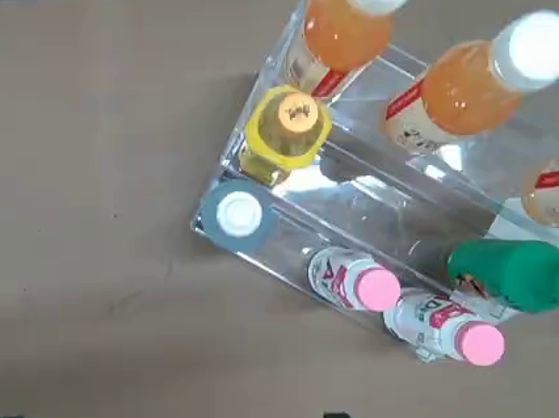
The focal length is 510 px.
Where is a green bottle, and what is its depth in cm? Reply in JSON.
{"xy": [528, 274], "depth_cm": 42.9}
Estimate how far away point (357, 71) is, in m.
0.38
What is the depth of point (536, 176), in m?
0.45
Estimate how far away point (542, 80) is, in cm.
27.7
